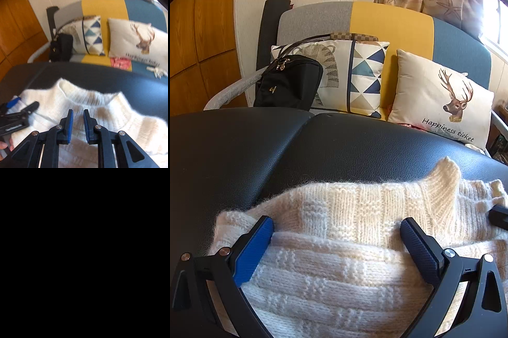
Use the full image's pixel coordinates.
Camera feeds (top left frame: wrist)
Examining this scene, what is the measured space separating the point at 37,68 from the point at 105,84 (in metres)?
0.30

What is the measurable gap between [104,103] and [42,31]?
152.5 centimetres

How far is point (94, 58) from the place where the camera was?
58.4 cm

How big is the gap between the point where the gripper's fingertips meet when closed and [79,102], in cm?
2.2

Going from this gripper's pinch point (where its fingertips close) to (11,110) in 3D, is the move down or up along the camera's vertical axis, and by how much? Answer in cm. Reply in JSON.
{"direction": "down", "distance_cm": 3.0}

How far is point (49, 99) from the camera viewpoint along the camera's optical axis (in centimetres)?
15.6

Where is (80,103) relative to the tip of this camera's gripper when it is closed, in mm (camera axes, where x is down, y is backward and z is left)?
(-11, -15, -2)

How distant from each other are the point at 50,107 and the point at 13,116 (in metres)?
0.08

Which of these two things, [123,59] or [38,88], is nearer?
[38,88]

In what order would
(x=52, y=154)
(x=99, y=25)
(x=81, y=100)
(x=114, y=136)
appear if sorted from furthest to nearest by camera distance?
(x=99, y=25) > (x=81, y=100) > (x=114, y=136) > (x=52, y=154)

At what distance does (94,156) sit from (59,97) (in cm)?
12.4

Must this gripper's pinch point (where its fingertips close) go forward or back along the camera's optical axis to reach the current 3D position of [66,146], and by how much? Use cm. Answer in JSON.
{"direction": "back", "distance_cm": 3.7}

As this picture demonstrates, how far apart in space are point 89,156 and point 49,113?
0.348 ft

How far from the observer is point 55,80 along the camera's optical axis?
0.21 metres

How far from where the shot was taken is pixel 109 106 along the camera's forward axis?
4.58 inches

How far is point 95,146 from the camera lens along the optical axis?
0.08 m

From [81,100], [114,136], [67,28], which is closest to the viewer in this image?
[114,136]

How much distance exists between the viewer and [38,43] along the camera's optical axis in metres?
1.04

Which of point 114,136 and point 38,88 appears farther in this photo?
point 38,88

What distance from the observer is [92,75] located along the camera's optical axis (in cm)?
19.0

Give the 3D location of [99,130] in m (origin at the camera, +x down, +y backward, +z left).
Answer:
(0.045, -0.067, -0.016)

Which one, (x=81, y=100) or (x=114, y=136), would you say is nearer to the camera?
(x=114, y=136)

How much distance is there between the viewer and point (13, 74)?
1.380 ft

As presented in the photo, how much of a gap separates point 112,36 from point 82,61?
303 mm

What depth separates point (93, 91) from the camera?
150 millimetres

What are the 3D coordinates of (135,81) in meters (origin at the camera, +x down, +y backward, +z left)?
(-0.007, -0.149, -0.113)

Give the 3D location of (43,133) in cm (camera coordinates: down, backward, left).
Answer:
(5.0, -6.1, 4.0)
